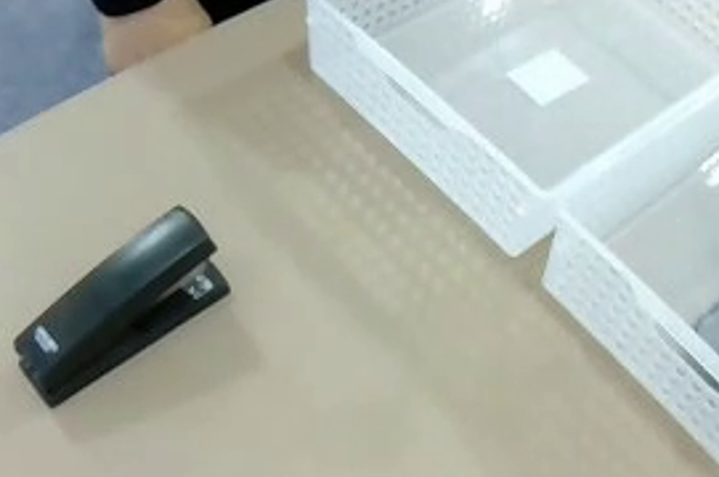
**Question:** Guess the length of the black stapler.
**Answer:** ~11.5 cm

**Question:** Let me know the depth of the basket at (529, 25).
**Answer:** ~66.3 cm

